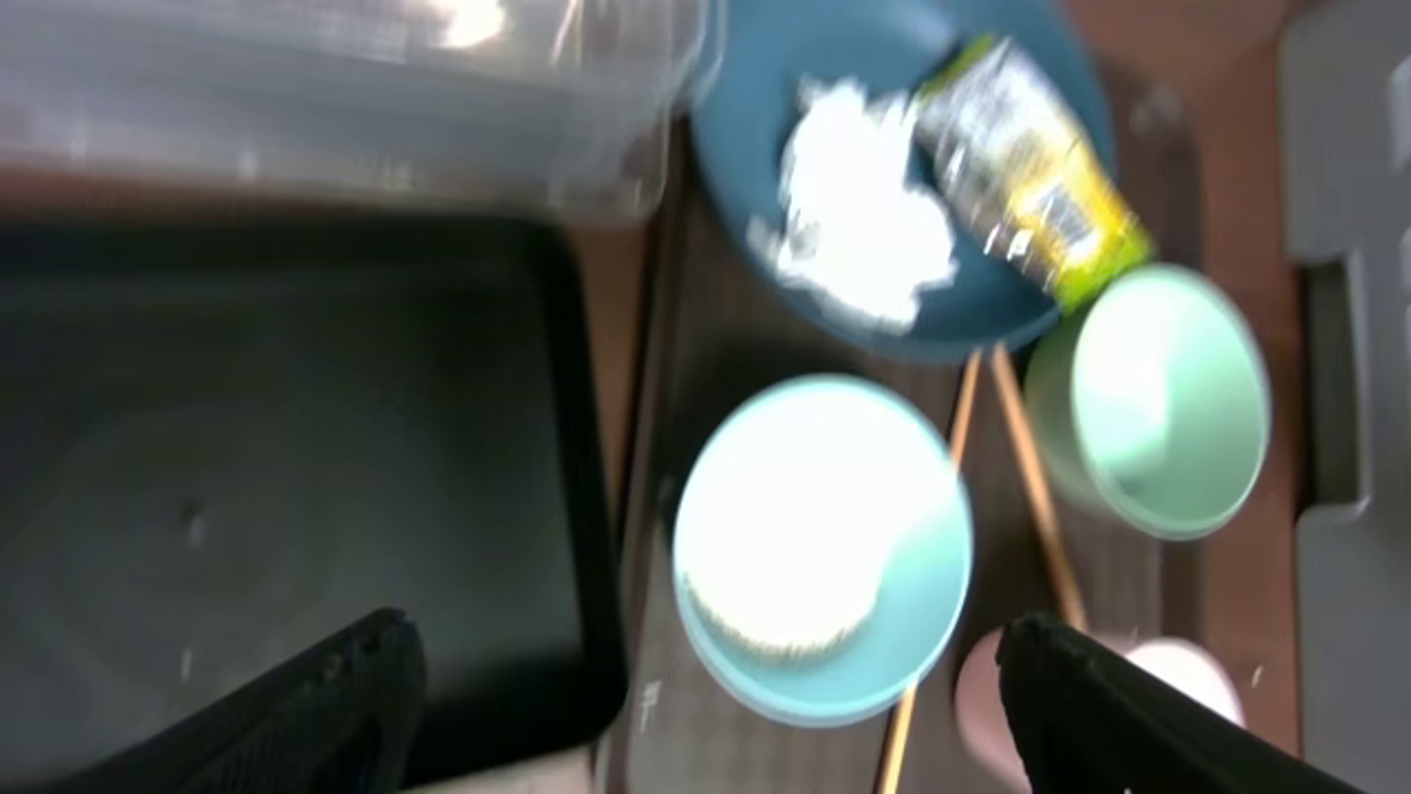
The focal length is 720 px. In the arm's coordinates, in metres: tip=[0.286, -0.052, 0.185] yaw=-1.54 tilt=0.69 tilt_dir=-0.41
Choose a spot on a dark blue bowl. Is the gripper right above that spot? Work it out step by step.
Dark blue bowl: at (885, 43)
Going straight down, the gripper lands at: (540, 561)
Error right in the picture ≈ 0.146 m
Error up in the picture ≈ 0.239 m
Picture right, in the arm's axes = (cos(yaw), sin(yaw)) = (cos(-1.54), sin(-1.54)) = (0.031, -1.000)
Picture up, in the arm's axes = (-sin(yaw), cos(yaw)) = (1.000, 0.031)
Move = error right × picture right + error up × picture up = 0.146 × (0.031, -1.000) + 0.239 × (1.000, 0.031) = (0.244, -0.139) m
Target = tip + move = (0.286, -0.052) + (0.244, -0.139) = (0.530, -0.191) m
Distance to move = √(0.244² + (-0.139)²) = 0.281 m
Lined up (within 0.02 m)? 0.281 ≥ 0.02, so no
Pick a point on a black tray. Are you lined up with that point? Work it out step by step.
Black tray: at (300, 455)
Going straight down, the gripper lands at: (540, 561)
Error right in the picture ≈ -0.085 m
Error up in the picture ≈ 0.038 m
Picture right, in the arm's axes = (cos(yaw), sin(yaw)) = (cos(-1.54), sin(-1.54)) = (0.031, -1.000)
Picture up, in the arm's axes = (-sin(yaw), cos(yaw)) = (1.000, 0.031)
Move = error right × picture right + error up × picture up = -0.085 × (0.031, -1.000) + 0.038 × (1.000, 0.031) = (0.035, 0.086) m
Target = tip + move = (0.286, -0.052) + (0.035, 0.086) = (0.321, 0.034) m
Distance to move = √(0.035² + 0.086²) = 0.093 m
Lined up (within 0.02 m)? 0.093 ≥ 0.02, so no
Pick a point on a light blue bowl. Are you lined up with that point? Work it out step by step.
Light blue bowl: at (825, 693)
Going straight down, the gripper lands at: (540, 561)
Error right in the picture ≈ 0.105 m
Error up in the picture ≈ -0.048 m
Picture right, in the arm's axes = (cos(yaw), sin(yaw)) = (cos(-1.54), sin(-1.54)) = (0.031, -1.000)
Picture up, in the arm's axes = (-sin(yaw), cos(yaw)) = (1.000, 0.031)
Move = error right × picture right + error up × picture up = 0.105 × (0.031, -1.000) + (-0.048) × (1.000, 0.031) = (-0.045, -0.106) m
Target = tip + move = (0.286, -0.052) + (-0.045, -0.106) = (0.241, -0.158) m
Distance to move = √((-0.045)² + (-0.106)²) = 0.115 m
Lined up (within 0.02 m)? 0.115 ≥ 0.02, so no
